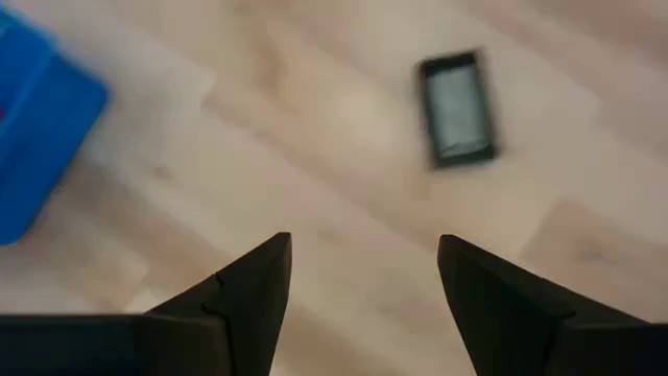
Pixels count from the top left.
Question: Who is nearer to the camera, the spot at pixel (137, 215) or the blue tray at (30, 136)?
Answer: the blue tray at (30, 136)

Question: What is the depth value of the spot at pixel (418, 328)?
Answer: 0.201 m

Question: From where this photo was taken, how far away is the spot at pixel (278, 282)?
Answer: 0.088 m

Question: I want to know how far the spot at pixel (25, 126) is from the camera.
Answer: 0.179 m

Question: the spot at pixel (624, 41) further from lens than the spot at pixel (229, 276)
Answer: yep

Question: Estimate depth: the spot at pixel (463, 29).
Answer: 0.205 m

